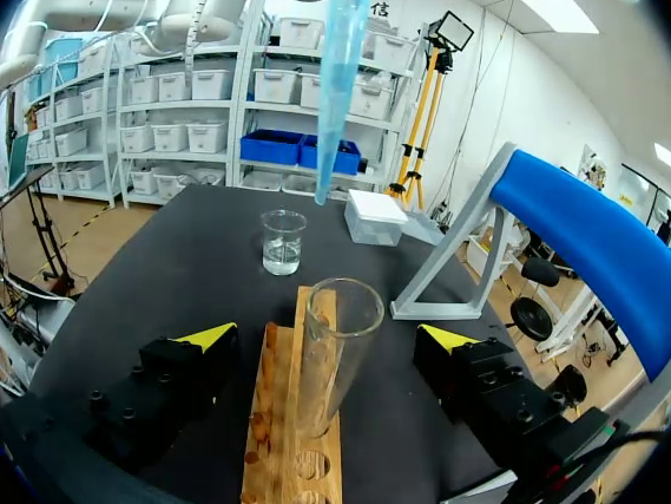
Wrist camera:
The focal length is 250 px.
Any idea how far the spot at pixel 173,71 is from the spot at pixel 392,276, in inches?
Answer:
Close to 99.4 inches.
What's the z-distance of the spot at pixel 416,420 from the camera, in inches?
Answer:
Its depth is about 8.4 inches.
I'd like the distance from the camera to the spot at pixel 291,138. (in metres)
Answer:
I'd estimate 1.971 metres.
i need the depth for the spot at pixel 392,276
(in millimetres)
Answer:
Depth: 425 millimetres.
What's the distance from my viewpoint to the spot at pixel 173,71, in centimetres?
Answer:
It's roughly 145.7 centimetres from the lens.
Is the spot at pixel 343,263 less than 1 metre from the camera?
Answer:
Yes
